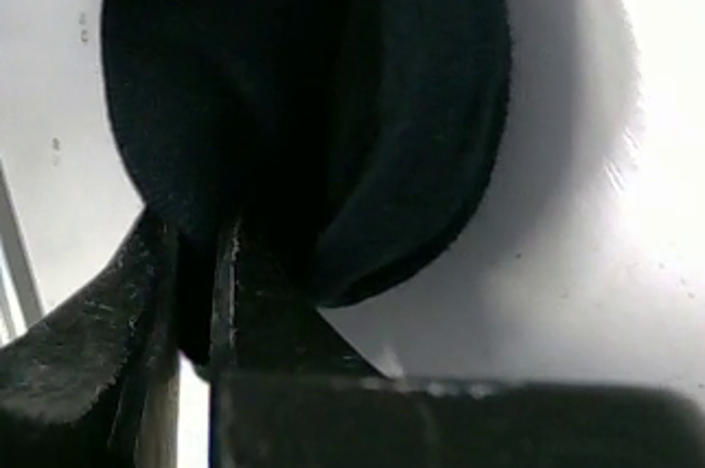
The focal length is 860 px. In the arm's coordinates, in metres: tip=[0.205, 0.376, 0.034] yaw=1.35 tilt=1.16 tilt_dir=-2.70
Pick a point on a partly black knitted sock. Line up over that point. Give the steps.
Partly black knitted sock: pixel (311, 88)
Spot straight below the gripper: (311, 200)
Error right in the picture ≈ 0.019 m
Error up in the picture ≈ 0.023 m
Picture right, in the arm's axes = (cos(yaw), sin(yaw)) = (cos(1.35), sin(1.35)) = (0.219, 0.976)
Picture up, in the arm's axes = (-sin(yaw), cos(yaw)) = (-0.976, 0.219)
Move = error right * picture right + error up * picture up = 0.019 * (0.219, 0.976) + 0.023 * (-0.976, 0.219) = (-0.018, 0.024) m
Goal = tip + move = (0.205, 0.376) + (-0.018, 0.024) = (0.187, 0.400) m
Length of the move = sqrt((-0.018)^2 + 0.024^2) = 0.030 m
Lined up before the move (within 0.02 m)? 0.030 >= 0.02, so no
